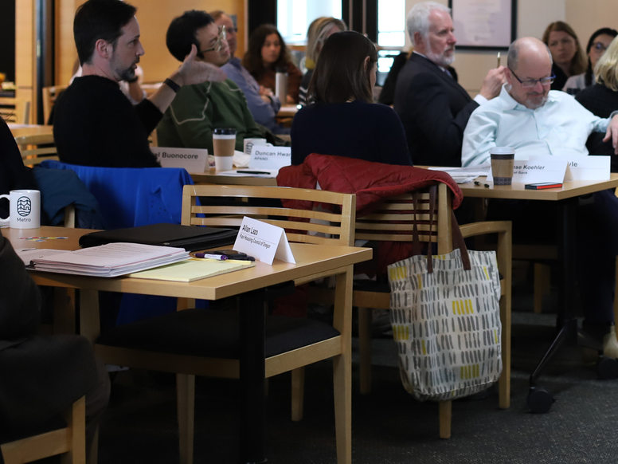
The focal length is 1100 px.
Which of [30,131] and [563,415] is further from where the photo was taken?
[30,131]

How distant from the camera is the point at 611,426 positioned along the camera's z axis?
3.21m

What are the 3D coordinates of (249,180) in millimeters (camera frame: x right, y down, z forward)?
(-204, -177, 3799)

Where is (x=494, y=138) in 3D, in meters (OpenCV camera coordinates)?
(0.68, -0.34, 4.03)

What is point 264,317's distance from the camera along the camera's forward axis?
2.19 m

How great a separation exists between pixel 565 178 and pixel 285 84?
4.19 m

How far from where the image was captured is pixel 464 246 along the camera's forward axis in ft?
9.84

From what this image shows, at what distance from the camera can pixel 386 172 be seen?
301 centimetres

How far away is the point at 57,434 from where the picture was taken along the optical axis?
194cm

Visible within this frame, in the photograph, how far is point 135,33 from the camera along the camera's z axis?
12.3ft

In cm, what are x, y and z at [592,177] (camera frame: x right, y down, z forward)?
(94, -18, 362)

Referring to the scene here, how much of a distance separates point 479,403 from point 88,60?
1710 millimetres

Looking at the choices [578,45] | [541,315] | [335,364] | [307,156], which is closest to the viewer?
[335,364]

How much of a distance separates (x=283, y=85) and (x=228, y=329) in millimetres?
5051

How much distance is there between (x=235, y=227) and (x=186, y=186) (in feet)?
0.53

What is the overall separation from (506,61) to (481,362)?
1.44 m

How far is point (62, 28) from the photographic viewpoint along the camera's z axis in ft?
26.8

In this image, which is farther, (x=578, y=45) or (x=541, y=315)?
(x=578, y=45)

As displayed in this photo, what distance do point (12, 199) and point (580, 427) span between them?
1.73m

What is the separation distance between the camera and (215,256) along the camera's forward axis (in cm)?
219

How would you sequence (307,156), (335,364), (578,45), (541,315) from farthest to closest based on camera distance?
(578,45), (541,315), (307,156), (335,364)

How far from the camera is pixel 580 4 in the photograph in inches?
366
